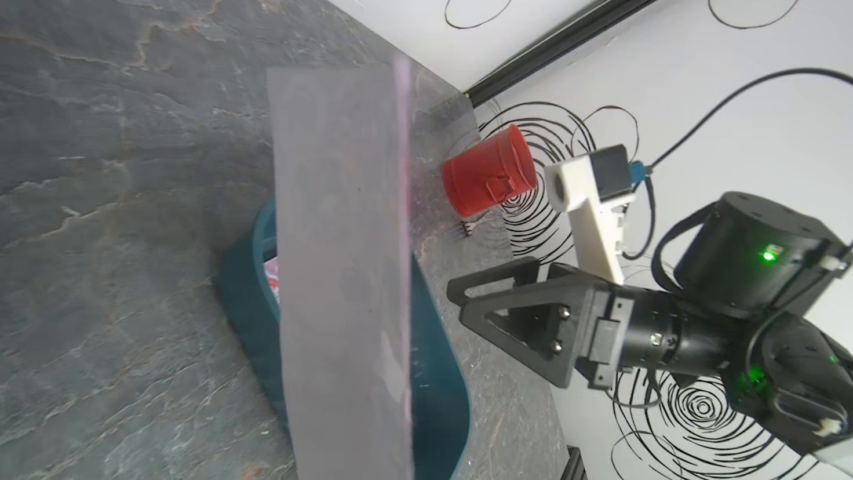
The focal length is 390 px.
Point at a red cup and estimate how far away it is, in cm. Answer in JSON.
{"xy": [489, 174], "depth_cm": 56.2}
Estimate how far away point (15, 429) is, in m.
0.17
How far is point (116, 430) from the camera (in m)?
0.20
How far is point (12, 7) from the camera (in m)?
0.21
